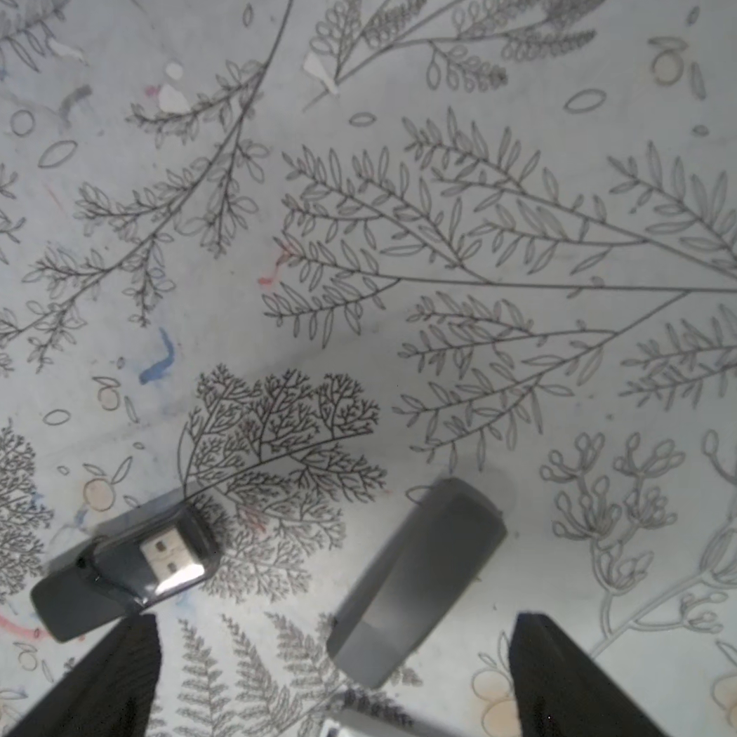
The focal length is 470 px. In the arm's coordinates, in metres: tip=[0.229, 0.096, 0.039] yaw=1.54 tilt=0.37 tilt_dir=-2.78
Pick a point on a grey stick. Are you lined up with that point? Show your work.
Grey stick: at (418, 580)
Spot straight below the gripper: (353, 565)
Error right in the picture ~ 0.017 m
Error up in the picture ~ 0.002 m
Picture right, in the arm's axes = (cos(yaw), sin(yaw)) = (cos(1.54), sin(1.54)) = (0.031, 1.000)
Picture up, in the arm's axes = (-sin(yaw), cos(yaw)) = (-1.000, 0.031)
Move = error right * picture right + error up * picture up = 0.017 * (0.031, 1.000) + 0.002 * (-1.000, 0.031) = (-0.001, 0.017) m
Target = tip + move = (0.229, 0.096) + (-0.001, 0.017) = (0.228, 0.113) m
Length of the move = sqrt((-0.001)**2 + 0.017**2) = 0.017 m
Lined up (within 0.02 m)? 0.017 < 0.02, so yes
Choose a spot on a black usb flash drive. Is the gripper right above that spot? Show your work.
Black usb flash drive: at (123, 573)
Spot straight below the gripper: (353, 565)
Error right in the picture ~ -0.058 m
Error up in the picture ~ -0.003 m
Picture right, in the arm's axes = (cos(yaw), sin(yaw)) = (cos(1.54), sin(1.54)) = (0.031, 1.000)
Picture up, in the arm's axes = (-sin(yaw), cos(yaw)) = (-1.000, 0.031)
Move = error right * picture right + error up * picture up = -0.058 * (0.031, 1.000) + (-0.003) * (-1.000, 0.031) = (0.001, -0.058) m
Target = tip + move = (0.229, 0.096) + (0.001, -0.058) = (0.230, 0.038) m
Length of the move = sqrt(0.001**2 + (-0.058)**2) = 0.058 m
Lined up (within 0.02 m)? 0.058 >= 0.02, so no
